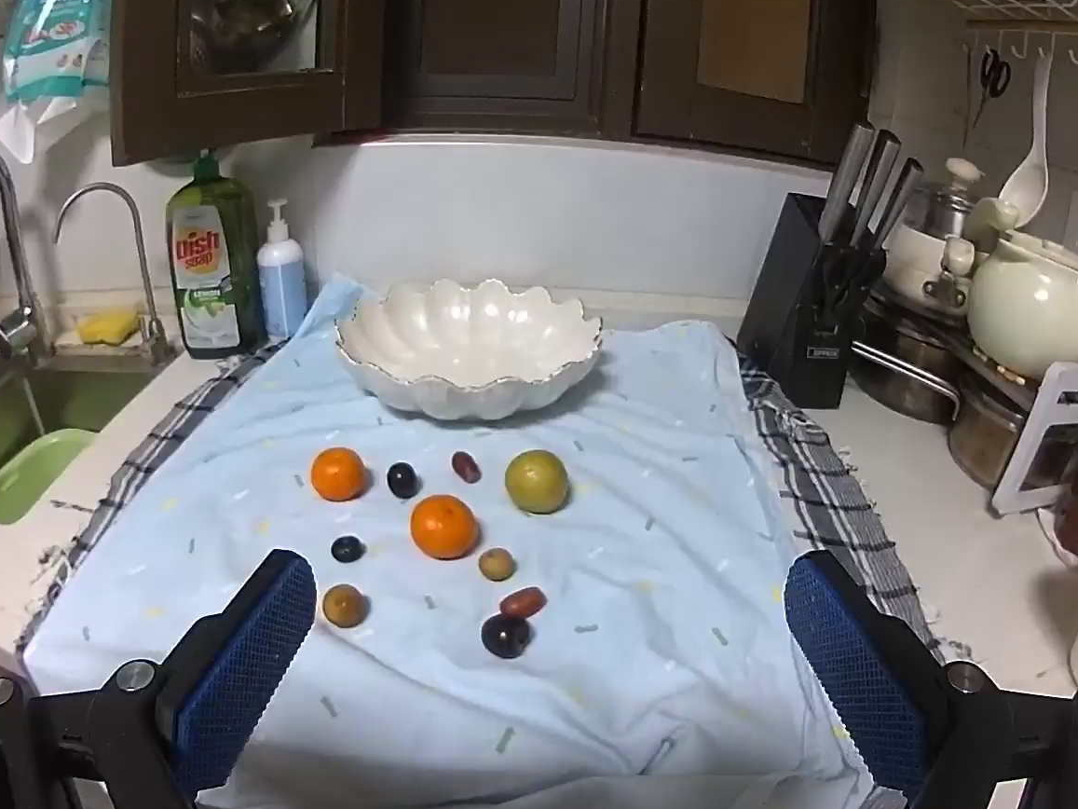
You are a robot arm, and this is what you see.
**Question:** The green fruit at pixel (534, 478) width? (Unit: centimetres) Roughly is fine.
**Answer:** About 5 cm across.

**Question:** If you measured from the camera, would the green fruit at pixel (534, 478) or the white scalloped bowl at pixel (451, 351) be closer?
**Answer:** The green fruit is nearer.

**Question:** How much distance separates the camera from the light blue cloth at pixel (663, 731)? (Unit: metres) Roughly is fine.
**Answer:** I'd estimate 0.26 m.

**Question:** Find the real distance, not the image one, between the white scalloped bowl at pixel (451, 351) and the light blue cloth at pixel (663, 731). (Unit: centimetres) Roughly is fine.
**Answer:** Somewhere around 51 cm.

